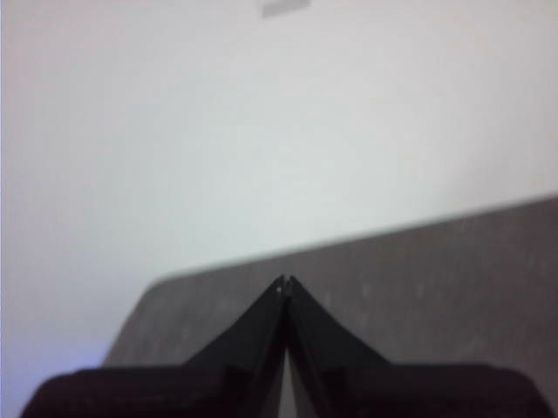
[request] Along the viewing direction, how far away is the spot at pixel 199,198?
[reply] About 80.3 cm
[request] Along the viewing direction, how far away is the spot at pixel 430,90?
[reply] About 72.1 cm
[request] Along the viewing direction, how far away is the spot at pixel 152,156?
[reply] About 77.2 cm
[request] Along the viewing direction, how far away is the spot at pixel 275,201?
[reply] About 80.6 cm
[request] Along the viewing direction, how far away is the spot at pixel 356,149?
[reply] About 76.5 cm
